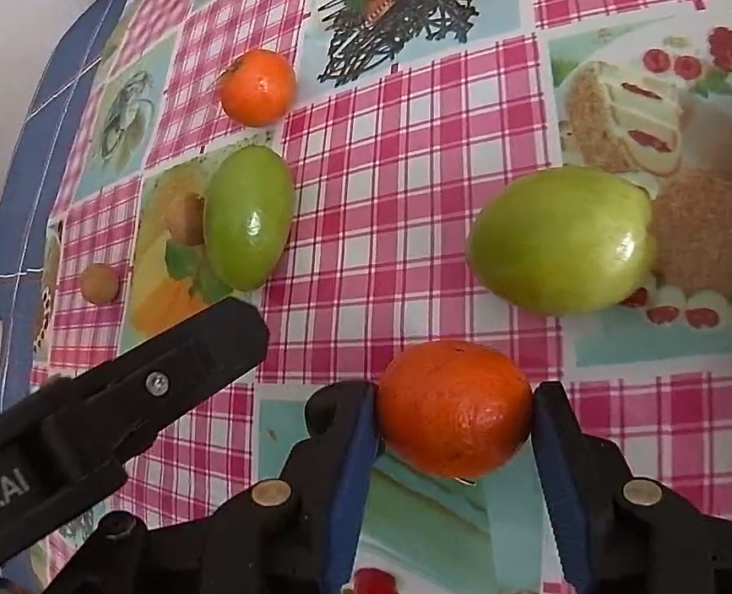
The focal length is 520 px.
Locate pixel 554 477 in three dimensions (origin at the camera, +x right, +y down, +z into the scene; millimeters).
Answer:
(35, 36, 91)

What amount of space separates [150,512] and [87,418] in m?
0.188

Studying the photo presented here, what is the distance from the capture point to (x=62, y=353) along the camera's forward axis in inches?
13.20

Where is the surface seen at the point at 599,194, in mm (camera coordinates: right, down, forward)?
(55, -24, 112)

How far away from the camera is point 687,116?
0.129 m

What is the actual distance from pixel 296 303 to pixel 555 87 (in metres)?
0.126

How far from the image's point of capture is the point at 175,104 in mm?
308

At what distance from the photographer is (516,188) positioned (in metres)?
0.128

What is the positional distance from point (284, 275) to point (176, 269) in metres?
0.084

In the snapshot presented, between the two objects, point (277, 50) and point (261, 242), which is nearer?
point (261, 242)

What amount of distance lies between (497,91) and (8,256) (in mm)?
543

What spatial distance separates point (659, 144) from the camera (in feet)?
0.440

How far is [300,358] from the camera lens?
19.8 centimetres

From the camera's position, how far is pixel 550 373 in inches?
5.62

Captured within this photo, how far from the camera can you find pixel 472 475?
0.115m

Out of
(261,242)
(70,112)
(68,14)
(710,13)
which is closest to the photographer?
(710,13)

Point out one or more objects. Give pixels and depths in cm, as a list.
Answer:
- green mango (561,240): 11.5 cm
- orange (453,408): 11.0 cm
